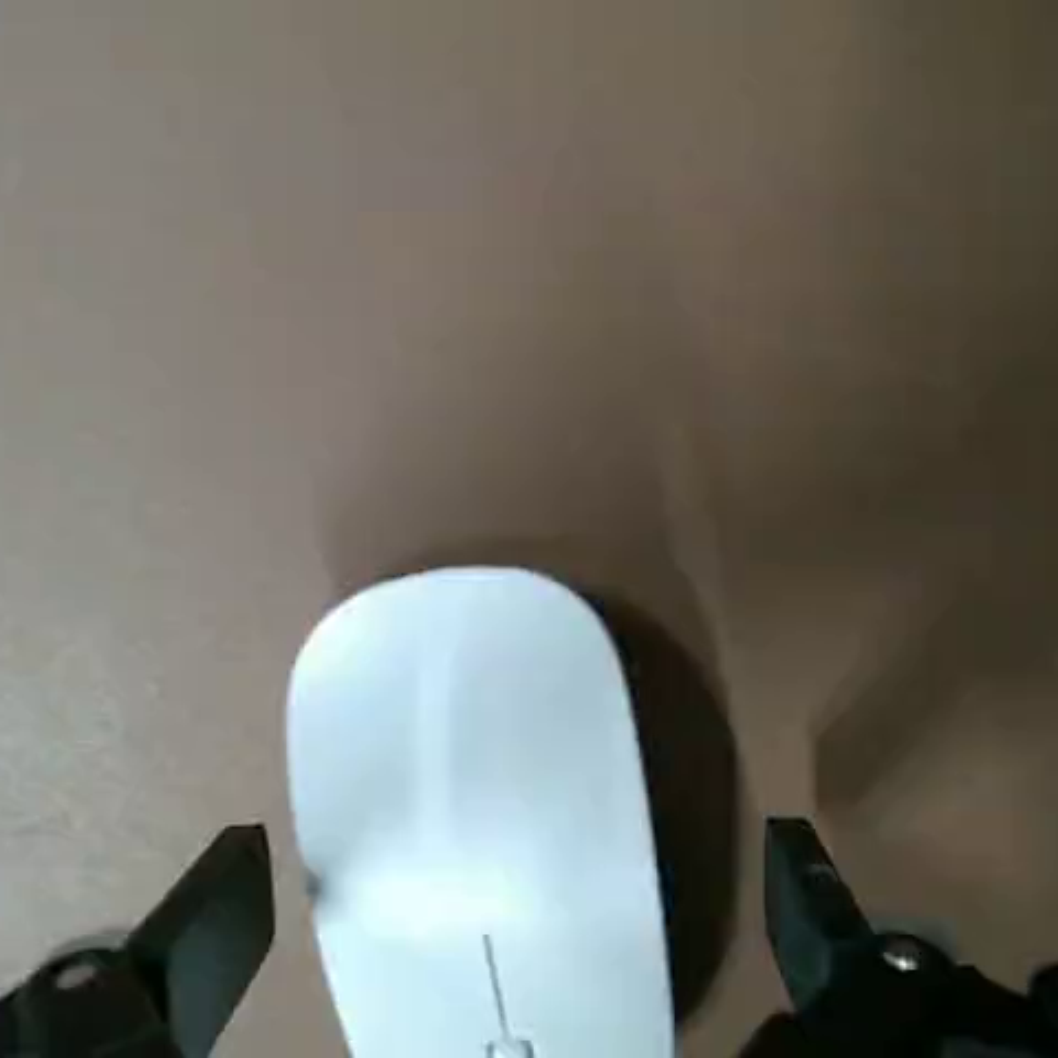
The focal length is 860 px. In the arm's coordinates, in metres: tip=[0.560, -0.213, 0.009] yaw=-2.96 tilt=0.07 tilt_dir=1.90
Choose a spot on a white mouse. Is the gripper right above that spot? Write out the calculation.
White mouse: pixel (468, 794)
Spot straight below the gripper: (524, 831)
Error right in the picture: about -0.008 m
Error up in the picture: about 0.017 m
Picture right, in the arm's axes = (cos(yaw), sin(yaw)) = (cos(-2.96), sin(-2.96)) = (-0.984, -0.181)
Picture up, in the arm's axes = (-sin(yaw), cos(yaw)) = (0.181, -0.984)
Move = error right * picture right + error up * picture up = -0.008 * (-0.984, -0.181) + 0.017 * (0.181, -0.984) = (0.011, -0.015) m
New position = tip + move = (0.560, -0.213) + (0.011, -0.015) = (0.571, -0.228) m
Distance to move = sqrt(0.011^2 + (-0.015)^2) = 0.019 m
Lined up (within 0.02 m)? 0.019 < 0.02, so yes
